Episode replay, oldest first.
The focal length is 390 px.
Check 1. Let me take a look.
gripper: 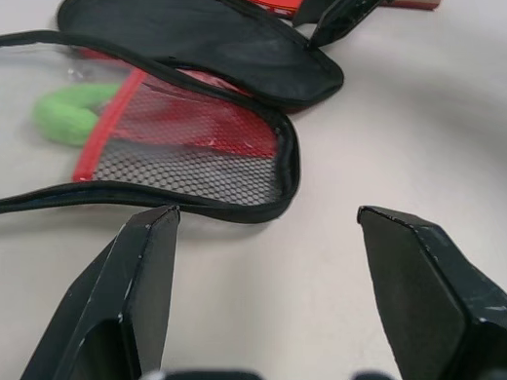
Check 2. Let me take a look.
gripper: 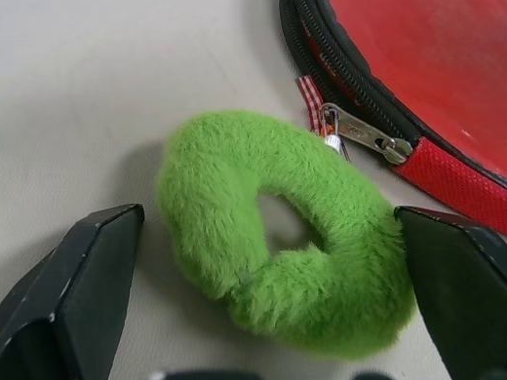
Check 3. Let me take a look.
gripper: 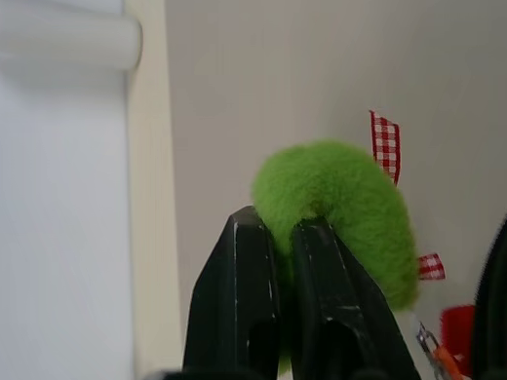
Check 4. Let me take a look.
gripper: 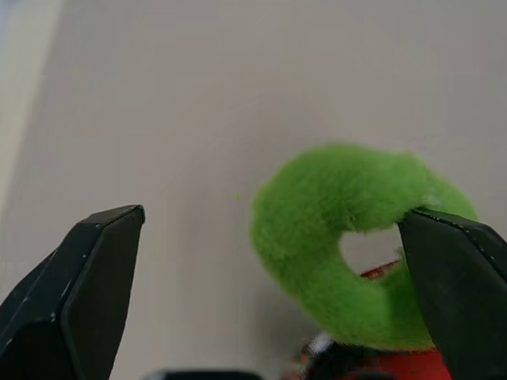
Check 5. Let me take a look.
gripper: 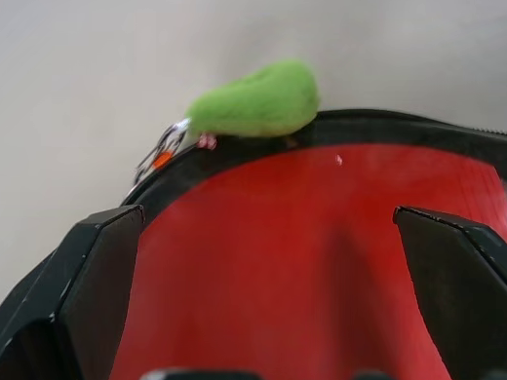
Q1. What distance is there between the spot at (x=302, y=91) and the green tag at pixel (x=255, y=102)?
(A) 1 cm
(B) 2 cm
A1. (B) 2 cm

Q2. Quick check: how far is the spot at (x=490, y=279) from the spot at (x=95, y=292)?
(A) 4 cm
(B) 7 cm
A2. (B) 7 cm

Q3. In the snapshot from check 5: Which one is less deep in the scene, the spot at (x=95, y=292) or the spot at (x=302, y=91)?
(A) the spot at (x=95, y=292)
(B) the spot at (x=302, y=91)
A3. (A) the spot at (x=95, y=292)

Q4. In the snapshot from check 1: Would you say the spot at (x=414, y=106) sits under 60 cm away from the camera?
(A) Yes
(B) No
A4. (A) Yes

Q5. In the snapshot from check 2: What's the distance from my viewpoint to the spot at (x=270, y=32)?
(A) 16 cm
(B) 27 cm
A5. (A) 16 cm

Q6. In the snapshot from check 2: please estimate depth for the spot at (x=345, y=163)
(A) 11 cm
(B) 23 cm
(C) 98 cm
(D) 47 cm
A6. (A) 11 cm

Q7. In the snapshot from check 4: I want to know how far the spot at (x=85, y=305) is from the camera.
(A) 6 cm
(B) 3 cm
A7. (A) 6 cm

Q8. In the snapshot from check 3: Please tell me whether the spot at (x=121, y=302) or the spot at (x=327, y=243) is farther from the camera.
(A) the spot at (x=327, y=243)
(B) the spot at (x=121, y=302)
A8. (B) the spot at (x=121, y=302)

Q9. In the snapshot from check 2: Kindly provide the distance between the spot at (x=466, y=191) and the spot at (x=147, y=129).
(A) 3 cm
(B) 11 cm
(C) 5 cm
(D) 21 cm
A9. (B) 11 cm

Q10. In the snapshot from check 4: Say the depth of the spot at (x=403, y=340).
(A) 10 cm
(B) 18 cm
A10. (A) 10 cm

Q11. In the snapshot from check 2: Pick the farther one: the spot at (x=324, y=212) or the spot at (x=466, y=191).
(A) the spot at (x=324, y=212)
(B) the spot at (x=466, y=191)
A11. (B) the spot at (x=466, y=191)

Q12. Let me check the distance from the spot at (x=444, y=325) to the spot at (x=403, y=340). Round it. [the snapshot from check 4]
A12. 2 cm.

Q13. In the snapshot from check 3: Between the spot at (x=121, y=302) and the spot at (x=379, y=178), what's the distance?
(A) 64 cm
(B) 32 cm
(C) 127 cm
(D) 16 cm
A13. (A) 64 cm

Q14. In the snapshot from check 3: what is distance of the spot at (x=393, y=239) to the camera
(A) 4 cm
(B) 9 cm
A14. (B) 9 cm

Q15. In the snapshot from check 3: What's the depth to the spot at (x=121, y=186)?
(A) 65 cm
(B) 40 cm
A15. (A) 65 cm

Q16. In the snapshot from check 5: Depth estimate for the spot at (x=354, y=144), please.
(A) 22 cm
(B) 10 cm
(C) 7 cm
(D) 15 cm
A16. (D) 15 cm

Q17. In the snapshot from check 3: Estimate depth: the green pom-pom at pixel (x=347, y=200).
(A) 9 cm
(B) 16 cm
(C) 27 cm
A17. (A) 9 cm

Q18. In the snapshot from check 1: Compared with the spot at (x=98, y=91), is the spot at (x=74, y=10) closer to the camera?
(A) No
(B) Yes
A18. (A) No

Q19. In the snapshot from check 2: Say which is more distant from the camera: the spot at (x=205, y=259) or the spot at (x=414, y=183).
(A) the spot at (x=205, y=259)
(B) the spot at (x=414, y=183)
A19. (B) the spot at (x=414, y=183)

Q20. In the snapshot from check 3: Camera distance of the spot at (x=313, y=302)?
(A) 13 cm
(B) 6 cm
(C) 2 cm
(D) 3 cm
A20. (B) 6 cm

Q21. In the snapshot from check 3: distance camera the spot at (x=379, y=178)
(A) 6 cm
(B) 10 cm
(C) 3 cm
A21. (B) 10 cm

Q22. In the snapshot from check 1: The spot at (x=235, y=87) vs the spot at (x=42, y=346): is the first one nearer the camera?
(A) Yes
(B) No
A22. (B) No

